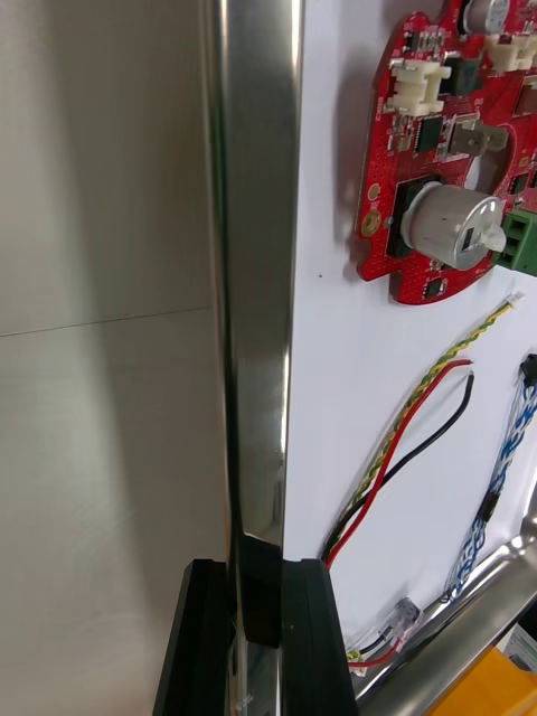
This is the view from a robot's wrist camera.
3D dist the point at (294, 349) to the point at (349, 382): 1.2 inches
depth reading for the point at (29, 295): 4.1 inches
3D distance between the point at (196, 550) and the point at (323, 402): 2.9 inches
